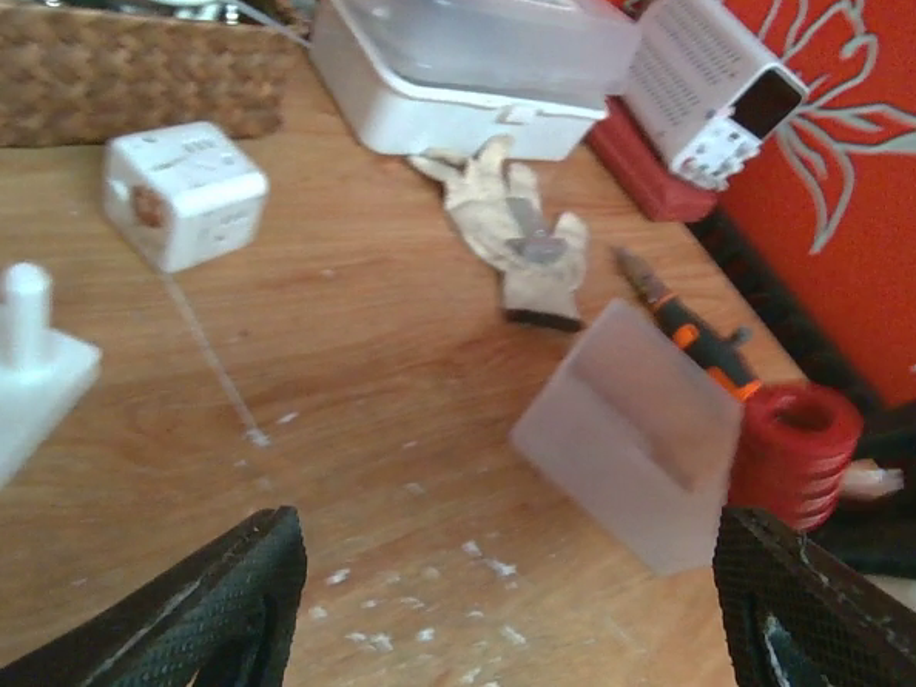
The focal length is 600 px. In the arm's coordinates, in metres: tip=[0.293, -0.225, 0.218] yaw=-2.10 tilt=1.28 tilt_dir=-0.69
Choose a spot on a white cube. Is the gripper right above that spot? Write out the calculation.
White cube: at (182, 193)
Spot straight below the gripper: below the image
Gap right in the image ≈ -0.108 m
Gap up in the image ≈ 0.209 m
Image right, in the arm's axes = (cos(yaw), sin(yaw)) = (cos(-2.10), sin(-2.10)) = (-0.505, -0.863)
Image up, in the arm's axes = (-sin(yaw), cos(yaw)) = (0.863, -0.505)
Move = gap right · image right + gap up · image up = -0.108 · (-0.505, -0.863) + 0.209 · (0.863, -0.505) = (0.235, -0.012) m
Target = tip + move = (0.293, -0.225) + (0.235, -0.012) = (0.528, -0.237) m
Length of the move = √(0.235² + (-0.012)²) = 0.235 m
Lined up (within 0.02 m)? 0.235 ≥ 0.02, so no
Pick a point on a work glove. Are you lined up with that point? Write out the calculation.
Work glove: at (491, 201)
Spot straight below the gripper: below the image
Gap right in the image ≈ 0.082 m
Gap up in the image ≈ 0.401 m
Image right, in the arm's axes = (cos(yaw), sin(yaw)) = (cos(-2.10), sin(-2.10)) = (-0.505, -0.863)
Image up, in the arm's axes = (-sin(yaw), cos(yaw)) = (0.863, -0.505)
Move = gap right · image right + gap up · image up = 0.082 · (-0.505, -0.863) + 0.401 · (0.863, -0.505) = (0.305, -0.273) m
Target = tip + move = (0.293, -0.225) + (0.305, -0.273) = (0.598, -0.498) m
Length of the move = √(0.305² + (-0.273)²) = 0.409 m
Lined up (within 0.02 m)? 0.409 ≥ 0.02, so no
